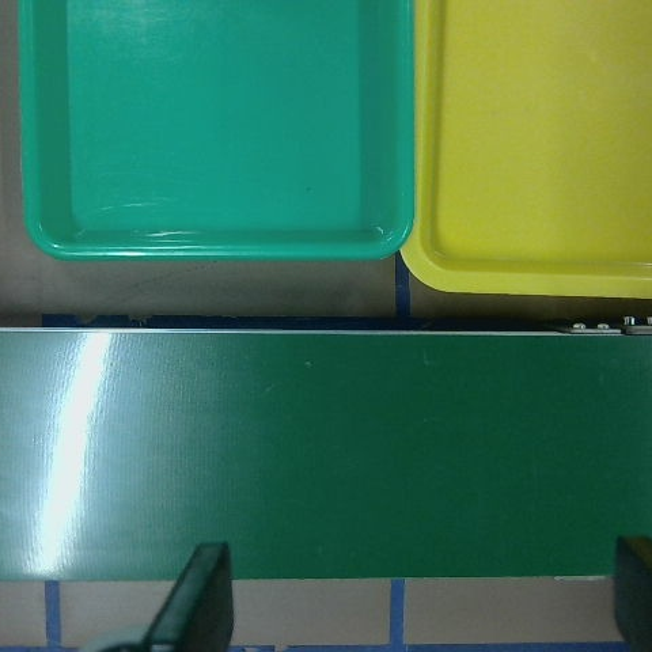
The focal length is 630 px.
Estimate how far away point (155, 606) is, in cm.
44.9
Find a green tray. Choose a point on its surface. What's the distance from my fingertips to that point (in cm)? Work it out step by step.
Where the fingertips would meet: at (418, 553), depth ~ 16.0 cm
Green tray: at (198, 128), depth ~ 42.1 cm
Forward = object depth - fingertip depth = 42.1 - 16.0 = 26.1 cm
Right of the fingertips ~ -12.7 cm
Down from the fingertips ~ -18.9 cm
Total distance = sqrt(forward**2 + right**2 + down**2) = sqrt(26.1**2 + (-12.7)**2 + (-18.9)**2) = 34.6 cm
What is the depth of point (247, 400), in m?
0.371
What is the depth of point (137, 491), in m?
0.372
